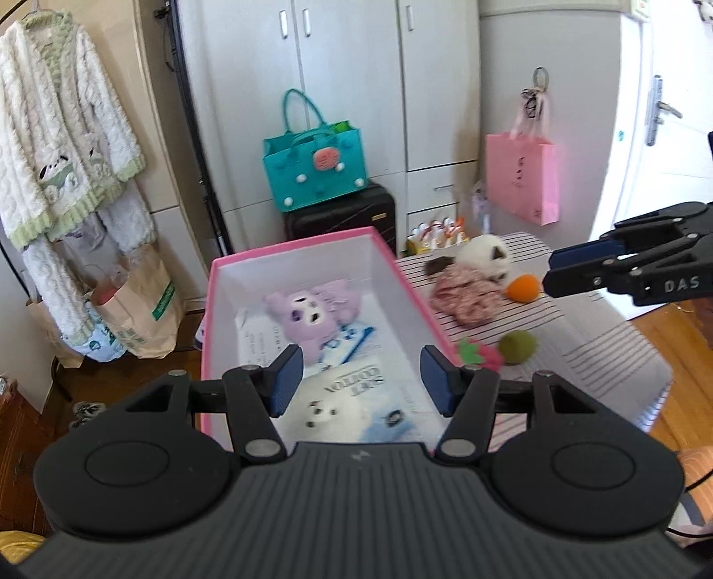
the surface at column 231, row 45 vs the pink storage box at column 308, row 243 farther: The surface at column 231, row 45
the white plush cat at column 486, row 256 z distance from camera: 43.9 centimeters
the purple plush at column 308, row 312 depth from viewpoint: 38.4 centimeters
the green ball at column 517, row 345 depth from viewpoint: 35.5 centimeters
